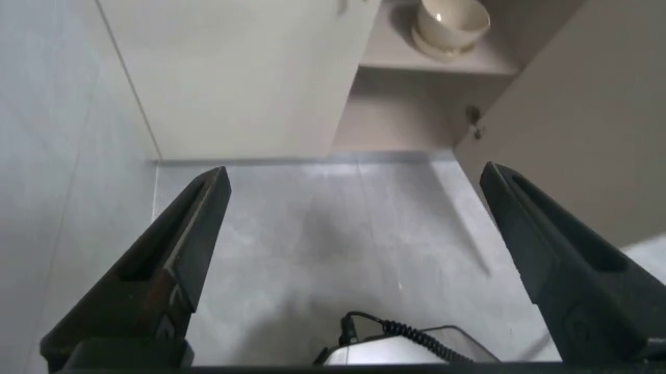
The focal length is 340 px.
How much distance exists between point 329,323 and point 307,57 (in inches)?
22.29

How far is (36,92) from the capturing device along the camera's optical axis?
0.368 metres

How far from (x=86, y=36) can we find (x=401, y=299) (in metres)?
0.795

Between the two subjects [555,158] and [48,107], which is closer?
[48,107]

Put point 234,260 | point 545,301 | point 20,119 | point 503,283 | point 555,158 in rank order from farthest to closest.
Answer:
1. point 503,283
2. point 234,260
3. point 555,158
4. point 20,119
5. point 545,301

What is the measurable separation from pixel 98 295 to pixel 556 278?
0.112 metres

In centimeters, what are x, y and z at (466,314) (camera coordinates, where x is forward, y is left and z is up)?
(85.5, -34.1, -31.4)

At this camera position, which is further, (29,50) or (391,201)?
(391,201)

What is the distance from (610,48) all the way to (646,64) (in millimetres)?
64

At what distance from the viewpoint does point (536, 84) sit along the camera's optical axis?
70.5cm

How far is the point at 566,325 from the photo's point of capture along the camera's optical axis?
8.4 cm

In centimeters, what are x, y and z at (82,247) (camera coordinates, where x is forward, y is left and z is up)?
(46.9, 34.6, -8.1)

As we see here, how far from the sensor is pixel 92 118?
0.495 m

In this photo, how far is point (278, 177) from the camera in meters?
0.935

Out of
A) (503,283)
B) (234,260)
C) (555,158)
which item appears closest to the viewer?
(555,158)

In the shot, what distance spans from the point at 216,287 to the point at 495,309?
0.701m

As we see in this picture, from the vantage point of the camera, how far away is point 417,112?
991 mm

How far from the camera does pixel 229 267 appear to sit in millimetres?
789

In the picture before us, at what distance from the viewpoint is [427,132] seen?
964 millimetres

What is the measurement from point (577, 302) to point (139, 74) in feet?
2.057

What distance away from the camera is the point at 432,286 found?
0.873 meters

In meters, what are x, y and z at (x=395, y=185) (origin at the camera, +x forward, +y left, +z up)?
(1.007, -0.190, 0.014)
